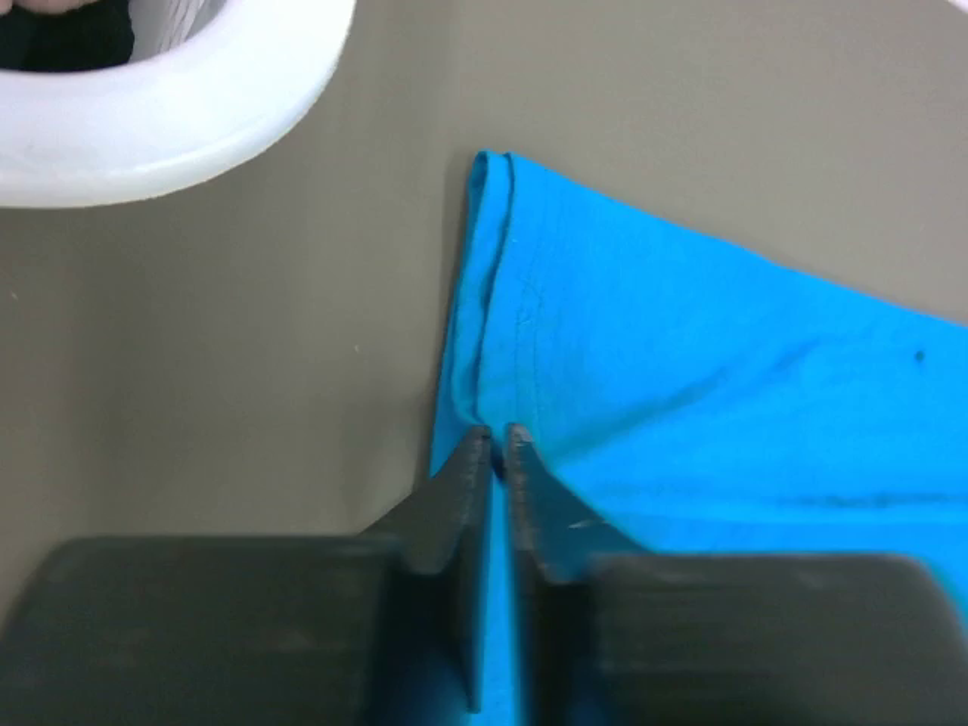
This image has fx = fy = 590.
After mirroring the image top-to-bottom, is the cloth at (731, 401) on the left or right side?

right

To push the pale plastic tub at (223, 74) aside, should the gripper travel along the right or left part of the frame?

left

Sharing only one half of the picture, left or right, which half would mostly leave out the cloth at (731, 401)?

left

